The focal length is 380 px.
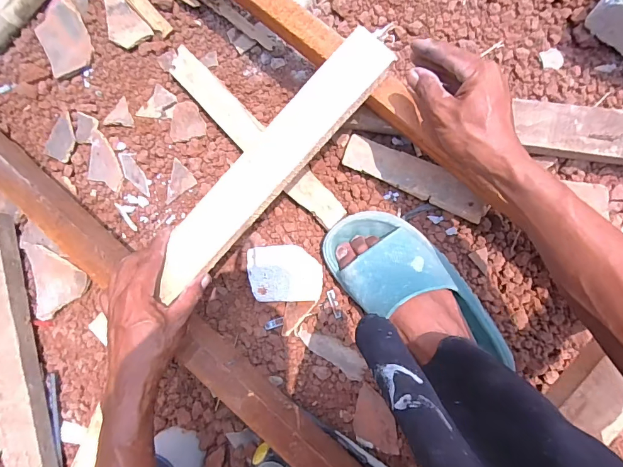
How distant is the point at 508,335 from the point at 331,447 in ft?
0.888

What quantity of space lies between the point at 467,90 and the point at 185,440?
587 mm

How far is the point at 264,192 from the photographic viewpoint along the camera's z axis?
424 millimetres

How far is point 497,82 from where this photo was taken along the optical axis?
1.112ft

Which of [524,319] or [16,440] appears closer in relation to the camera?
[524,319]

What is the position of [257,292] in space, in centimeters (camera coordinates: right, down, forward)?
(-7.2, 7.9, 50.6)

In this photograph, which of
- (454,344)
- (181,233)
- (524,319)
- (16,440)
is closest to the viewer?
(454,344)

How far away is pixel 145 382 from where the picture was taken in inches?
14.29

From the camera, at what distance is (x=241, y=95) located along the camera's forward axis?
0.578 m

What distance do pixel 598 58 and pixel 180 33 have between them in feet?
1.955

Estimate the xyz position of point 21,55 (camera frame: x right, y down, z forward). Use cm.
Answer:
(-47.5, -29.2, 62.6)

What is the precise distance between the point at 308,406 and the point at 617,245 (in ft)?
1.407

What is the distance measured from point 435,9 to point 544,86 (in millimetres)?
183

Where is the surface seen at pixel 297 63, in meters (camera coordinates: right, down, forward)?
(-0.020, -0.255, 0.572)

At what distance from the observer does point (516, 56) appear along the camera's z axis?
0.517m

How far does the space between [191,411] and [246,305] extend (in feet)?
0.607

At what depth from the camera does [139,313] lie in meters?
0.380

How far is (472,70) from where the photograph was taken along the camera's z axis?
1.131ft

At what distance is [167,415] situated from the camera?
588mm

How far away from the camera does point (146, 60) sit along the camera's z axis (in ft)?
1.993

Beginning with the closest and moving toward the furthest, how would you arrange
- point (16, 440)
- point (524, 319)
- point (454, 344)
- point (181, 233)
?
1. point (454, 344)
2. point (181, 233)
3. point (524, 319)
4. point (16, 440)

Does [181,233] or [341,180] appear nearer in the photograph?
[181,233]

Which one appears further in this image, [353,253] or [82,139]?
[82,139]
